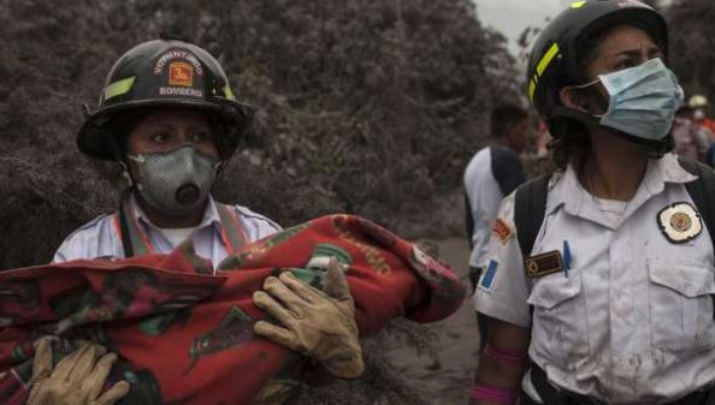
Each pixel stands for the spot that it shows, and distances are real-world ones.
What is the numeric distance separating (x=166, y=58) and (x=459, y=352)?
6.54 metres

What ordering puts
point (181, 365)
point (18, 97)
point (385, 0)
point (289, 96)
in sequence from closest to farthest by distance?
point (181, 365), point (18, 97), point (289, 96), point (385, 0)

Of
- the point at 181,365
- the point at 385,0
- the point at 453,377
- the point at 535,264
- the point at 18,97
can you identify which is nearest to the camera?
the point at 181,365

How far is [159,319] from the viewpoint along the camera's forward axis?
199 cm

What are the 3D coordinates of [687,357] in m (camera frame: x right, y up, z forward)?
(0.76, -0.36, 2.26)

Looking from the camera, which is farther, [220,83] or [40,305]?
[220,83]

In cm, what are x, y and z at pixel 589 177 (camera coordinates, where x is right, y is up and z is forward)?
(59, 6, 250)

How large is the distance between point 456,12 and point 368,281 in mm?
18509

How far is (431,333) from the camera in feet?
14.8

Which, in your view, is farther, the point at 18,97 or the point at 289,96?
the point at 289,96

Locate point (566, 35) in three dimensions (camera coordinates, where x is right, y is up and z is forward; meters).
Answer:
(0.53, 0.42, 2.46)

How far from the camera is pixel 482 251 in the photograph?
640 cm

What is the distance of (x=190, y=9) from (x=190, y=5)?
0.19 feet

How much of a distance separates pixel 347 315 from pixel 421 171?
31.0 feet

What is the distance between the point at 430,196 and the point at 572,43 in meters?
9.99

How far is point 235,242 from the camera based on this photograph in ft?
7.71

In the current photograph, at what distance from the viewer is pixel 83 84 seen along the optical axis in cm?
465

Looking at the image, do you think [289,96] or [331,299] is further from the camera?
[289,96]

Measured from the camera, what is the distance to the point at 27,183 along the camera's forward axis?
3.55 meters

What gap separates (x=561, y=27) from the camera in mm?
2481

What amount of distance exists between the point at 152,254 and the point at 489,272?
903 millimetres

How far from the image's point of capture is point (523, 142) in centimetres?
672

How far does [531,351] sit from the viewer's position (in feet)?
8.14
